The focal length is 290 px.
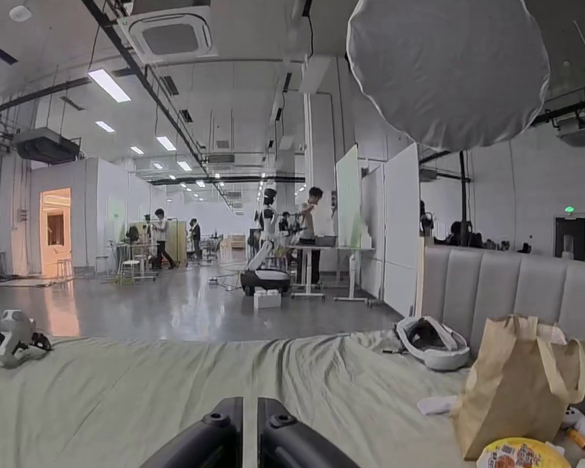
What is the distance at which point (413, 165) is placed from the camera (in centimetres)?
268.7

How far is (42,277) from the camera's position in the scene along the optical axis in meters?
4.98

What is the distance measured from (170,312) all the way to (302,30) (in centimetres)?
485.7

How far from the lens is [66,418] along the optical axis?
395 mm

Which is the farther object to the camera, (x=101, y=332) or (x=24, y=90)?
(x=24, y=90)

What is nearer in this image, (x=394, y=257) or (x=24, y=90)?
(x=394, y=257)

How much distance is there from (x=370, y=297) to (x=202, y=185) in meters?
4.93

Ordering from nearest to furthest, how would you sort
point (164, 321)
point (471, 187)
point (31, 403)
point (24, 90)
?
point (31, 403)
point (164, 321)
point (24, 90)
point (471, 187)

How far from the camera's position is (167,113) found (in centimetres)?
562.2

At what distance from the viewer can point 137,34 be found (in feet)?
8.42

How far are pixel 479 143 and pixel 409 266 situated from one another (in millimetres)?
1914

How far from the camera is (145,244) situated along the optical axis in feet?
18.30

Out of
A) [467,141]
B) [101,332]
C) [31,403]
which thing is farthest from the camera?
[101,332]

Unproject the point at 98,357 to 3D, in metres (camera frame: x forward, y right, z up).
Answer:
(0.722, -0.614, -0.378)

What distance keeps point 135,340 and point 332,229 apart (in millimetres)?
5000

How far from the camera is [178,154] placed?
708.6 centimetres

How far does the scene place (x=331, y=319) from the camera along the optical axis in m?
2.99

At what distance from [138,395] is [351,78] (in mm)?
7603

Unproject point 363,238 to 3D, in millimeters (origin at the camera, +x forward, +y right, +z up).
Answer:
(3867, 954, -42)

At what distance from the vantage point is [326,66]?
4.08 metres

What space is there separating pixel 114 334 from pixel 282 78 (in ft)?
19.50

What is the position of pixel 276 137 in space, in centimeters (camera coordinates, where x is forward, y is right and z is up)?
(729.7, -36.7, 248.5)

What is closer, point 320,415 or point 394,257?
point 320,415
